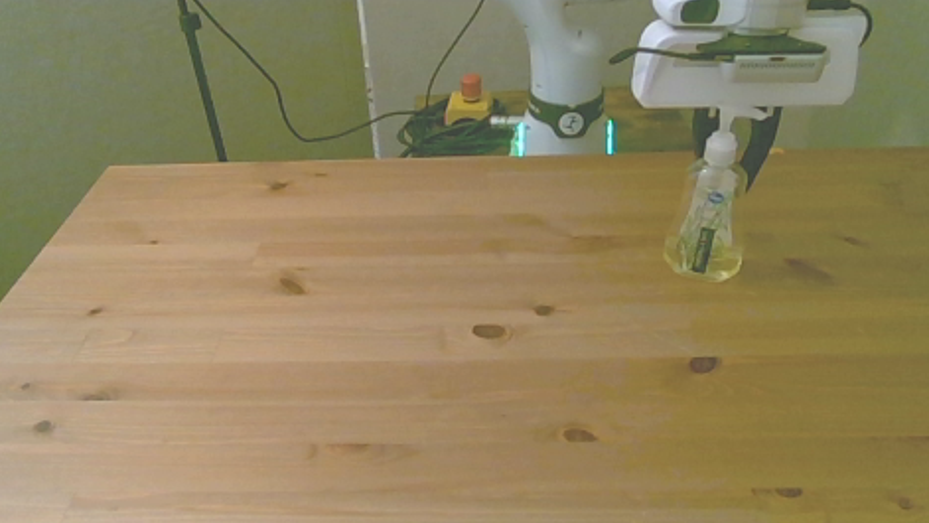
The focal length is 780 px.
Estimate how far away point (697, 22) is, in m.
0.664
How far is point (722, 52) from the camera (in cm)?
69.3
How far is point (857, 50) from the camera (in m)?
0.688
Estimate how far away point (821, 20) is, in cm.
68.3
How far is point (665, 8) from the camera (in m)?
0.663
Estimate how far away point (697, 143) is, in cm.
73.9
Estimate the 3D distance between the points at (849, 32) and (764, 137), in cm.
11.4
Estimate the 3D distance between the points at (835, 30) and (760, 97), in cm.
8.2
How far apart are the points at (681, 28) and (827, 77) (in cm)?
14.7
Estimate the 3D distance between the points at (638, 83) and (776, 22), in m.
0.123
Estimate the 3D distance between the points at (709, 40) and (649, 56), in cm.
5.2
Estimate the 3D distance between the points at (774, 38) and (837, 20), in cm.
6.3
